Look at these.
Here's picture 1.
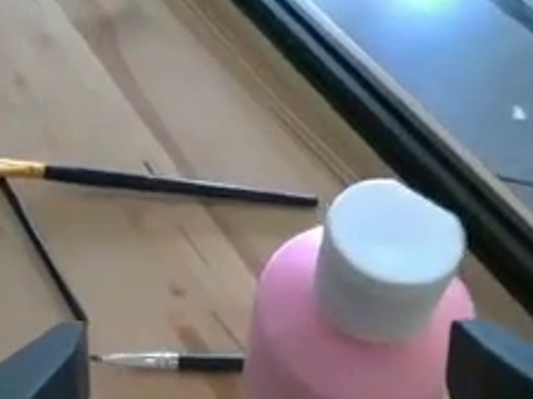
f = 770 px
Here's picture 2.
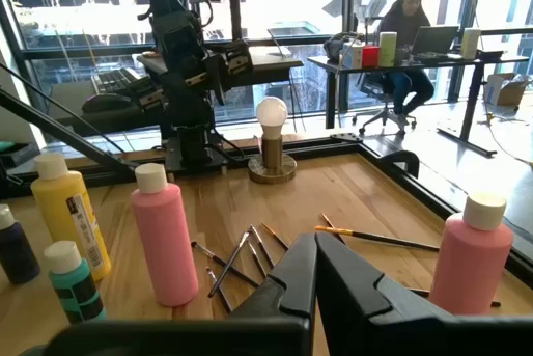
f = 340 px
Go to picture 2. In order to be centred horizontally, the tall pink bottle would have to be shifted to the right.
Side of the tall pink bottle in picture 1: right.
